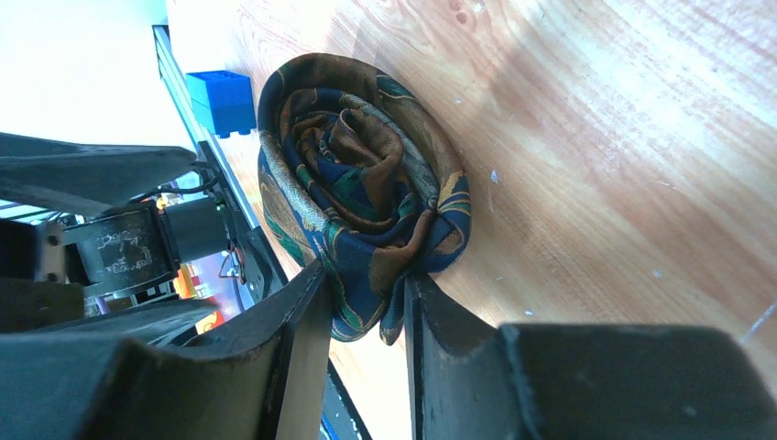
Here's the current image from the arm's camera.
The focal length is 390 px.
| farther from lens, the blue block at [219, 87] or the fabric at [365, 188] | The blue block. |
| object width the fabric at [365, 188] | 7 centimeters. |
| estimated 3D distance, the blue block at [219, 87] to the fabric at [365, 188] | 21 centimeters. |
